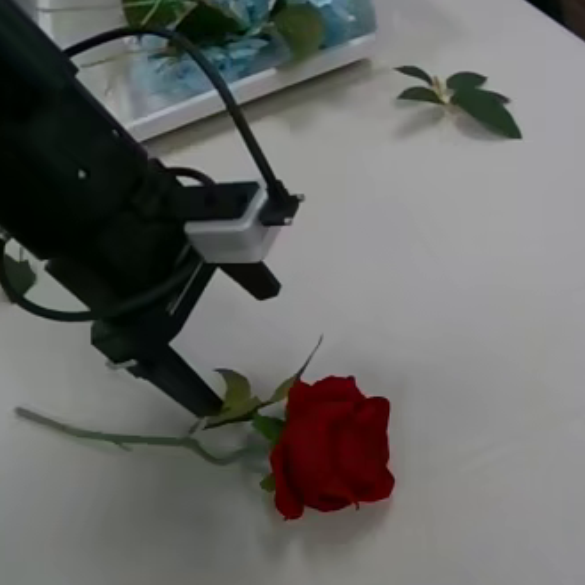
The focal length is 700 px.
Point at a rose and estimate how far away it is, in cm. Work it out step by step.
Position in the image: (328, 445)
Opposite edges: (326, 379), (335, 509)
Size in pixels = sqrt((335 - 326)^2 + (509 - 379)^2) = 130 px
True size: about 8.1 cm
Depth = focal length * true size / size in pixels = 700 * 8.1 / 130 = 43.6 cm
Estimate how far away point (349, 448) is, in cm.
42.0
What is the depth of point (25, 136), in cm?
34.7
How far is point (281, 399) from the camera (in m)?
0.50
